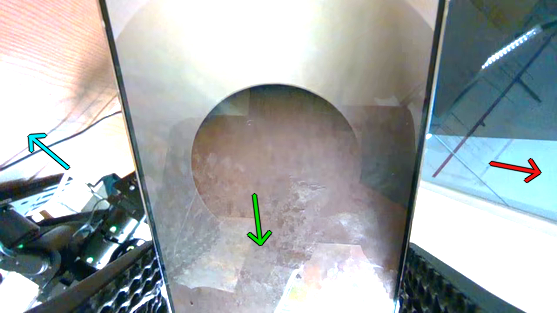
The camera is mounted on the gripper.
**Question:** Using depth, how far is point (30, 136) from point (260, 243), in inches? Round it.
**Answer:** Looks like 20 inches.

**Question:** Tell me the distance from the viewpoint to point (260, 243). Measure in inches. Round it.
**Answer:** It's 3 inches away.

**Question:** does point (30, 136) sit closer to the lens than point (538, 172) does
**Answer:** yes

